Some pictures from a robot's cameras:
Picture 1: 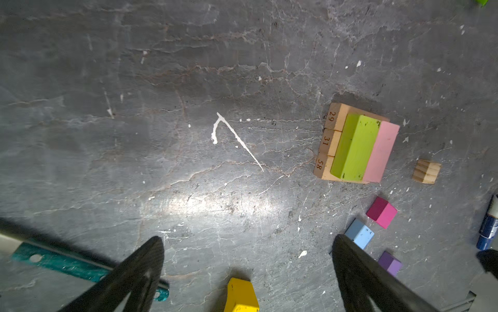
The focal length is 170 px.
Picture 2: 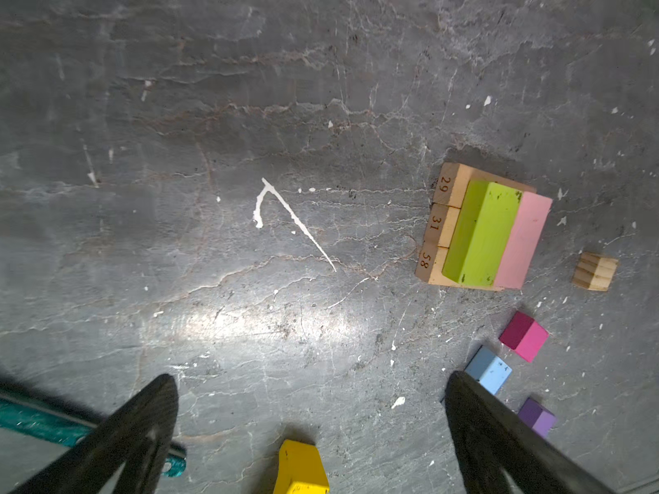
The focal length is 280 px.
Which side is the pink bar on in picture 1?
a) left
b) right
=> b
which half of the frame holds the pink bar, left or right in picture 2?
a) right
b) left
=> a
